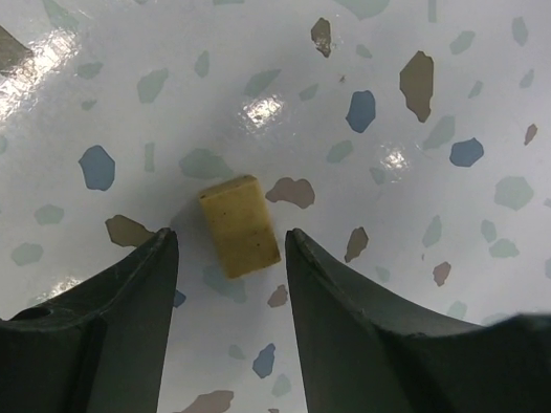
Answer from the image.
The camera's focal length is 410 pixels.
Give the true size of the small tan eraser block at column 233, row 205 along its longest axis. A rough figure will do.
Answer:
3 cm
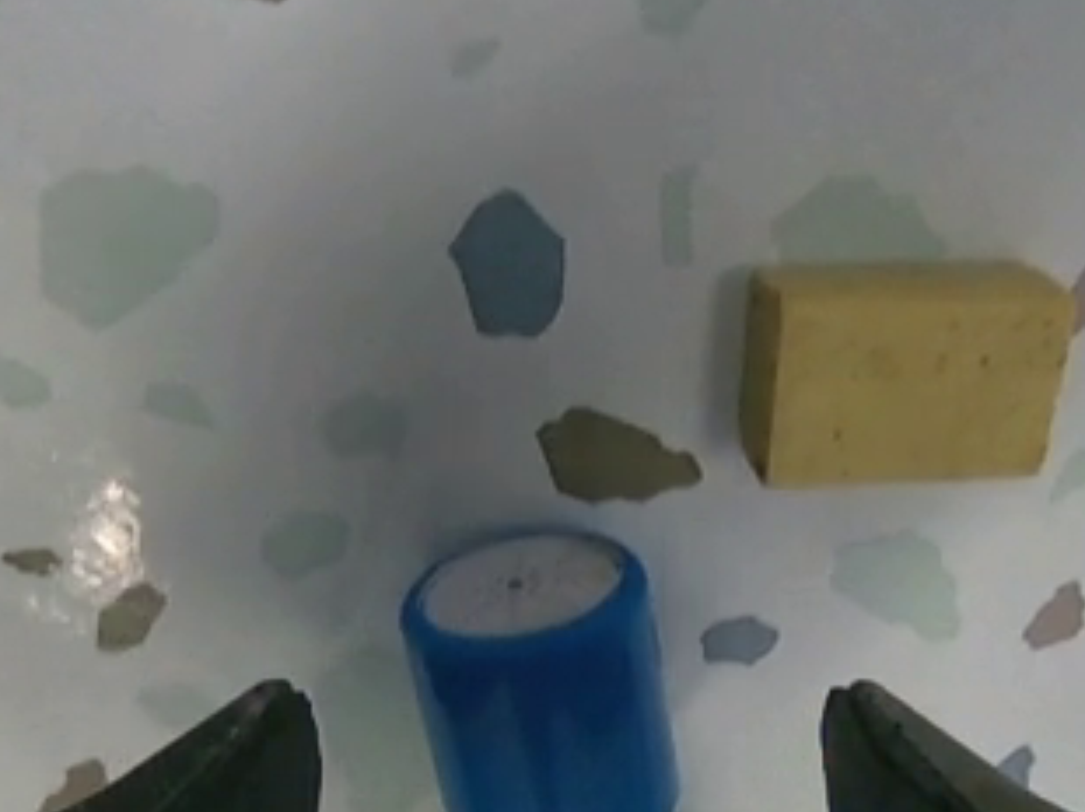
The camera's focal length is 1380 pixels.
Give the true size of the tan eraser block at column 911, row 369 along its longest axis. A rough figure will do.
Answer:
3 cm
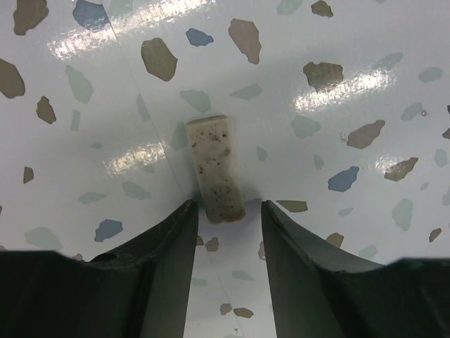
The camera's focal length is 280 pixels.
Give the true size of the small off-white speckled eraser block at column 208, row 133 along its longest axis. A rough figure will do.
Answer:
5 cm
